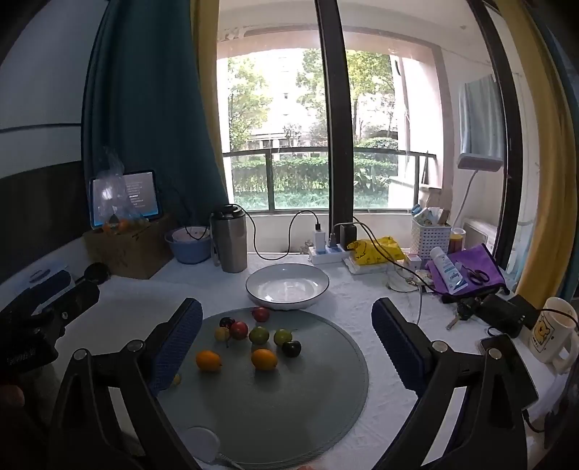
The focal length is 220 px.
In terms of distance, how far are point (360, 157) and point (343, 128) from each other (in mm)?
1581

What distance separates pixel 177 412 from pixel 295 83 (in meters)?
2.235

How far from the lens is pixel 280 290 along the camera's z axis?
481mm

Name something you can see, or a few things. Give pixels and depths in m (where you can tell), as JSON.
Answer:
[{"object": "round grey mat", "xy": [318, 391], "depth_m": 0.239}, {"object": "steel tumbler", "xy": [230, 240], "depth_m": 0.551}, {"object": "empty white plate", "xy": [288, 284], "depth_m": 0.506}, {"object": "mug", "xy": [552, 329]}]

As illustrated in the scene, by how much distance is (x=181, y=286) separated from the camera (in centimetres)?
50.5

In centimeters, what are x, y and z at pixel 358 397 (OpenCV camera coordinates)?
(9.3, 20.7, 21.9)

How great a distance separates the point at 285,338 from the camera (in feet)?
1.042

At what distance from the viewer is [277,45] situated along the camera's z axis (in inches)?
60.37

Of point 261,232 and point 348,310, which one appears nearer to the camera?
point 348,310

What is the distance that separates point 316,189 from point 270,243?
69.8 centimetres

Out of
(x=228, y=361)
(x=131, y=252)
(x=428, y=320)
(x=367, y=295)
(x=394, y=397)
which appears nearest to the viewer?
(x=394, y=397)

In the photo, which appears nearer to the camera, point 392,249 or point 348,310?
point 348,310

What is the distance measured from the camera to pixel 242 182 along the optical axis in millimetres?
2141

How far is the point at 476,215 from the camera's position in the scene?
1674 mm

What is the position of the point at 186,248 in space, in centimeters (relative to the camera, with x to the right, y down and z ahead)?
(-27.7, 3.3, 58.1)

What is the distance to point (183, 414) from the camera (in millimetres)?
193

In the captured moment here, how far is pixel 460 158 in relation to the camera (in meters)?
0.371

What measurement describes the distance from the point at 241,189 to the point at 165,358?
2197 mm
